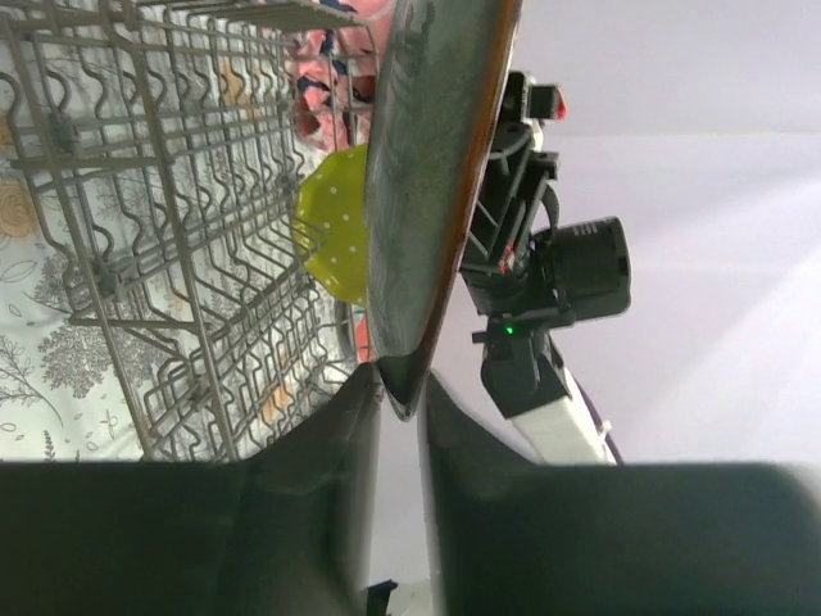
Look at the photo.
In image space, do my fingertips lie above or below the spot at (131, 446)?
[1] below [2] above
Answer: 2
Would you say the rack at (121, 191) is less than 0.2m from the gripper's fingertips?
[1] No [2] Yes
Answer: 1
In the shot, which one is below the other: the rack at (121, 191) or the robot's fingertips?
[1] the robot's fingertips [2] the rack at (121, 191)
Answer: 1
